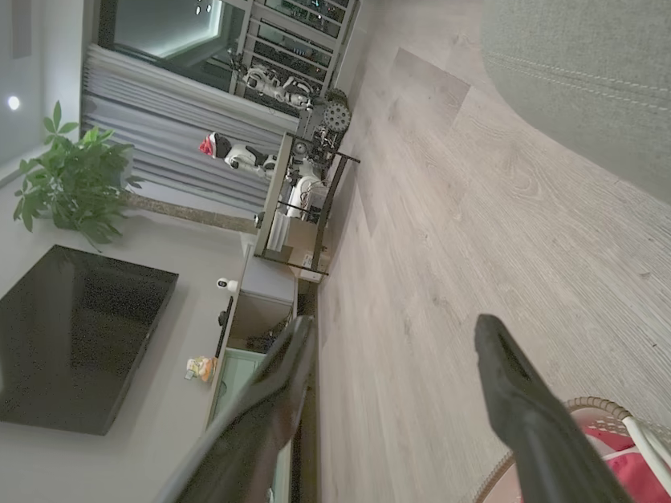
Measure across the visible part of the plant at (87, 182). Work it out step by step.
Physical span: about 85.3 cm
Endpoints: (24, 158), (126, 198)
Apparent span = sqrt((126 - 24)^2 + (198 - 158)^2) = 110 px
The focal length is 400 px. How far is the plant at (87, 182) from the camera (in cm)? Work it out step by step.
Depth = focal length * physical span / apparent span = 400 * 85.3 / 110 = 310.2 cm
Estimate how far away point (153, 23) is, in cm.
353.3
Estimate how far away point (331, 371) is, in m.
1.900
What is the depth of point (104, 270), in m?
2.466
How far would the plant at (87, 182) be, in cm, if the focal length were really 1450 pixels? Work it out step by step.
Depth = focal length * physical span / apparent span = 1450 * 85.3 / 110 = 1124.4 cm
